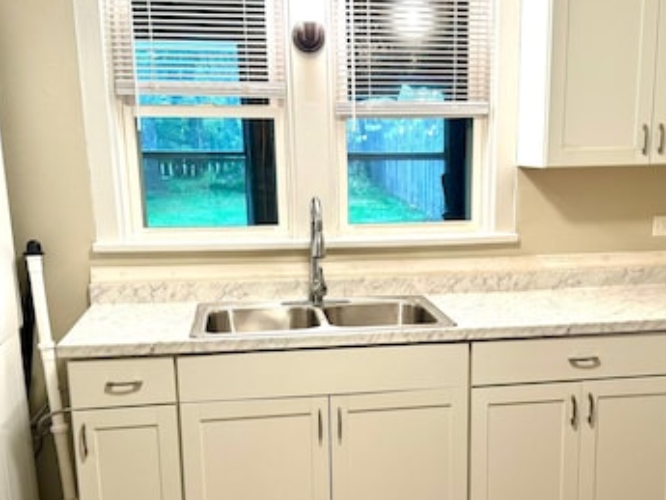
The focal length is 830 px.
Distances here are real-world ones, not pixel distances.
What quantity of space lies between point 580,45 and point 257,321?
1.41m

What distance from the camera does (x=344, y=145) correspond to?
9.92 feet

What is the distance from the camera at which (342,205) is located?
3.04 metres

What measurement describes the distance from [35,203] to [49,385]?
62cm

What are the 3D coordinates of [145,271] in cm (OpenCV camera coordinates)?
(-65, 8, 295)

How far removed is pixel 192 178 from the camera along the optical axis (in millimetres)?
3042

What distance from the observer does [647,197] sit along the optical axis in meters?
3.09

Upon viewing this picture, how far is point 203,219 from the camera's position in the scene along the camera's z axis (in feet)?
10.0

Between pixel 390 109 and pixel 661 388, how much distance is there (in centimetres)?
133

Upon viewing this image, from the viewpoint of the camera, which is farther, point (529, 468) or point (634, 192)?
point (634, 192)

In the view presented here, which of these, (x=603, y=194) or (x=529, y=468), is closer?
(x=529, y=468)

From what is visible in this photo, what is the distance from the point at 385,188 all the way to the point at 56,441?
4.70 ft

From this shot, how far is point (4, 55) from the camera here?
9.30 ft

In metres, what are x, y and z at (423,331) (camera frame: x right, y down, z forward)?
(0.27, 0.24, 2.46)

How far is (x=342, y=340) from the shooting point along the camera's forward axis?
243cm

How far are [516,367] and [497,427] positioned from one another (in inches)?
7.9

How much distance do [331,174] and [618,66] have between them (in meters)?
1.03

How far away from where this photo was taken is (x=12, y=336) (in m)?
2.69

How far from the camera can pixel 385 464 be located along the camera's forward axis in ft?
8.24

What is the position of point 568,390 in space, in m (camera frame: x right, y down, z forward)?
(0.74, 0.44, 2.53)

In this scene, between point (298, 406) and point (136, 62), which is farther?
point (136, 62)
